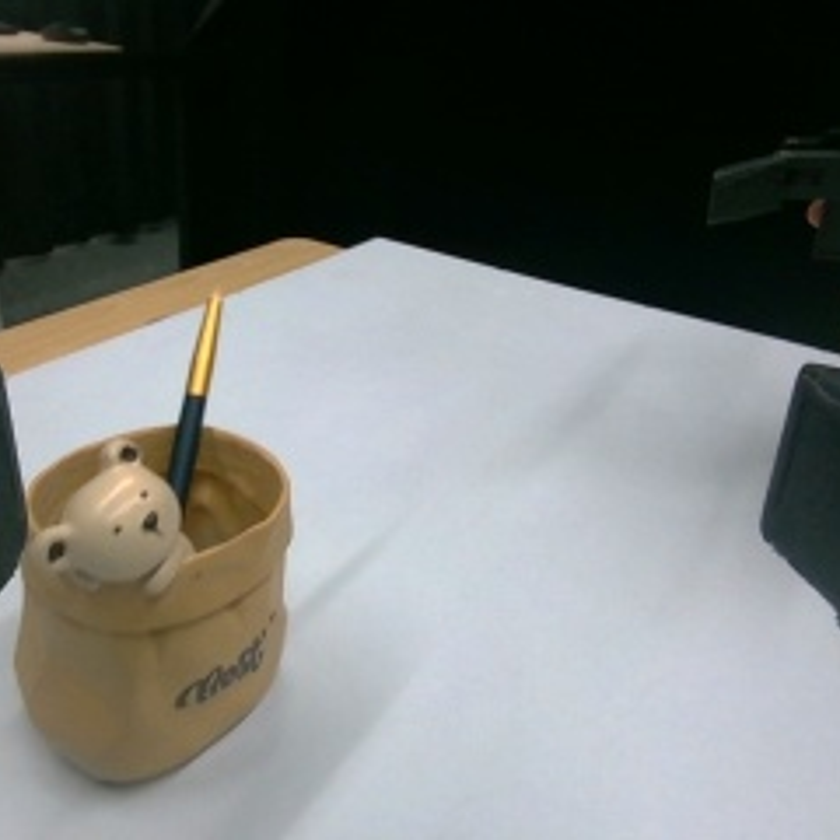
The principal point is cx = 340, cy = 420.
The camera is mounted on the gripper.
Question: pos of the small bear relative to cam, x right, y down, z forward, in centimeters
Answer: -5.1, 2.6, 17.2

